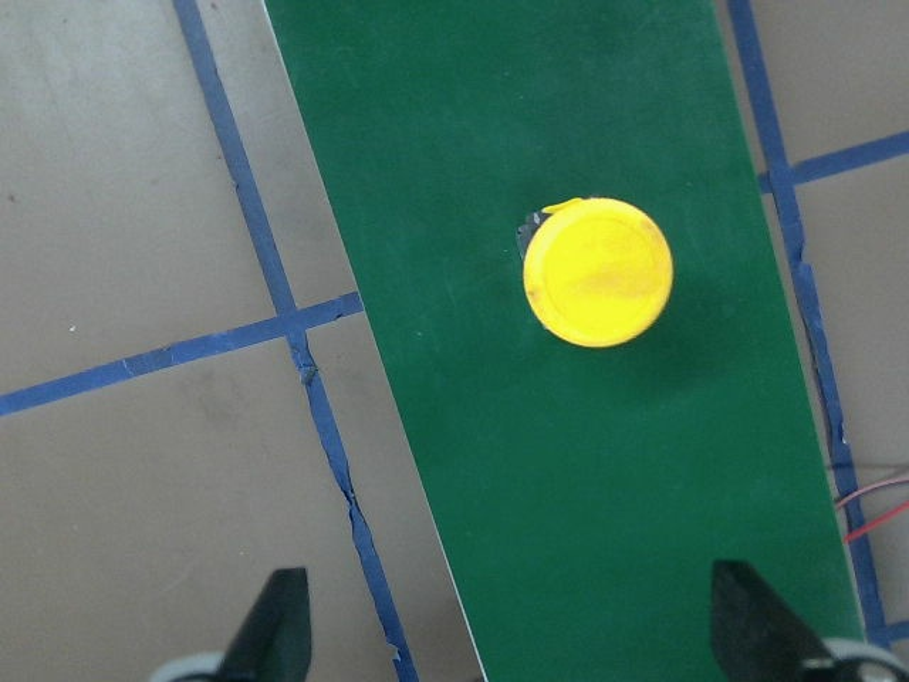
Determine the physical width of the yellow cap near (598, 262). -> I'd estimate 4.0 centimetres.
